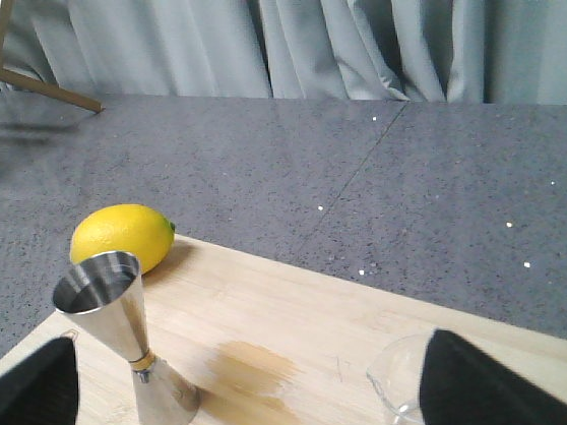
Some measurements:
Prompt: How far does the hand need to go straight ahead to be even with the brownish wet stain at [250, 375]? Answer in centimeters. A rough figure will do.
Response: 18 centimeters

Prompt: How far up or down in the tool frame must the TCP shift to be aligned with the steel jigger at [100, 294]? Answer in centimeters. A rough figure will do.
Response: down 6 centimeters

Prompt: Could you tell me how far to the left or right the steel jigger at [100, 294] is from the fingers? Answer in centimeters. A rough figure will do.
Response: left 9 centimeters

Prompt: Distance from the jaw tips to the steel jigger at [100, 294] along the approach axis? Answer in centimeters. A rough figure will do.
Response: 15 centimeters

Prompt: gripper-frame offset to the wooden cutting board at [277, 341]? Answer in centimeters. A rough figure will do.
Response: right 2 centimeters / down 12 centimeters / forward 20 centimeters

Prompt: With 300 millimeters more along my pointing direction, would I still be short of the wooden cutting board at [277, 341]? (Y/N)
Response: N

